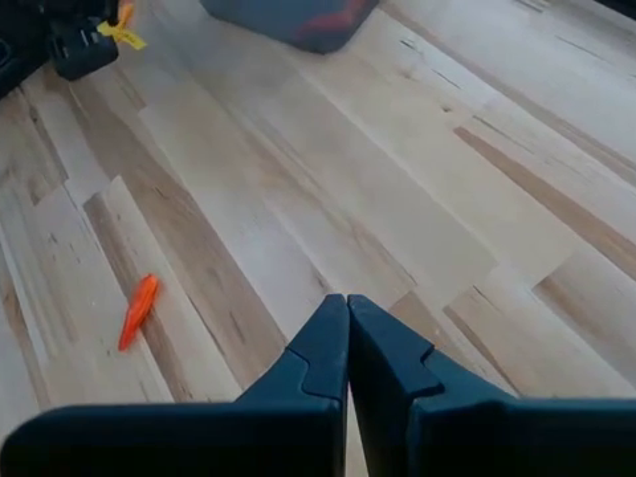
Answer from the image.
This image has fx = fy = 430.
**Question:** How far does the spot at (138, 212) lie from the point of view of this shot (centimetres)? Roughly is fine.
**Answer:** about 36 centimetres

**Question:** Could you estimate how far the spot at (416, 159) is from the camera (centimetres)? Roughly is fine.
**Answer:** about 30 centimetres

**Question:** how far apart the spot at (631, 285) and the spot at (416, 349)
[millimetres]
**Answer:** about 225 millimetres

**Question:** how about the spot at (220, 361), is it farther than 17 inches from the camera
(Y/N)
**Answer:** N

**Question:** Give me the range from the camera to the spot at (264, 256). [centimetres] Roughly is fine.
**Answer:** about 31 centimetres

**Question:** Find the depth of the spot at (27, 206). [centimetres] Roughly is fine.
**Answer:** about 41 centimetres

